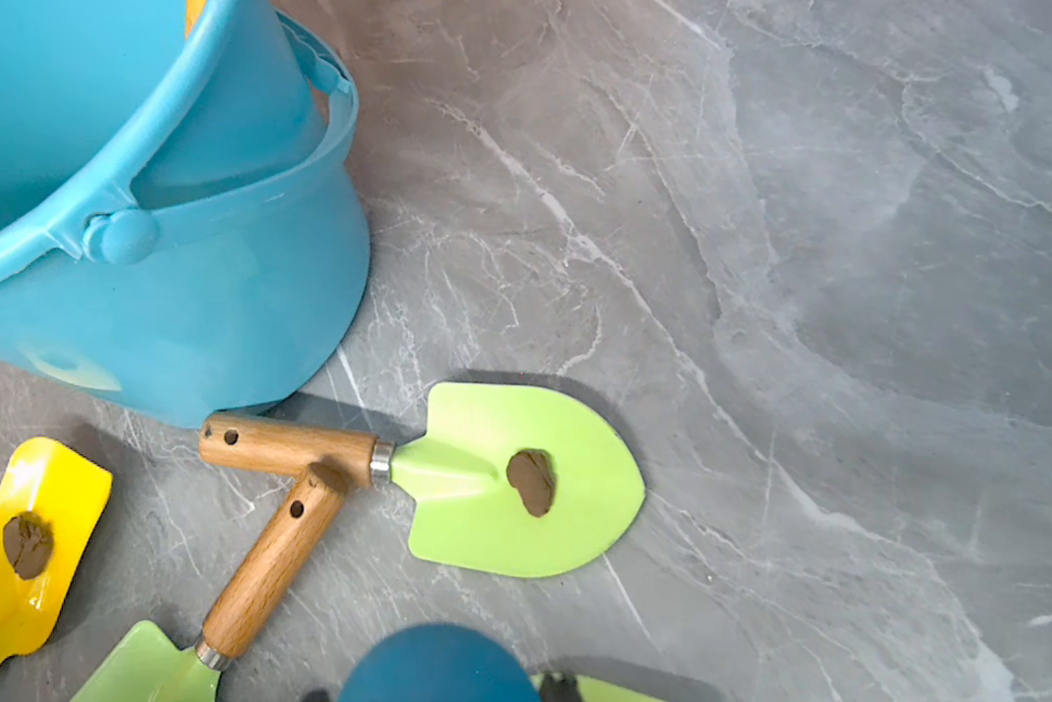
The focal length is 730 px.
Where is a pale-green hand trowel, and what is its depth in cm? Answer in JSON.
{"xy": [521, 477], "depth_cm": 30.5}
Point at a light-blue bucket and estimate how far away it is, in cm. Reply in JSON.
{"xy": [29, 174], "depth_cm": 36.1}
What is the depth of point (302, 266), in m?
0.305
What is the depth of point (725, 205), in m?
0.341
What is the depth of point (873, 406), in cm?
28.6
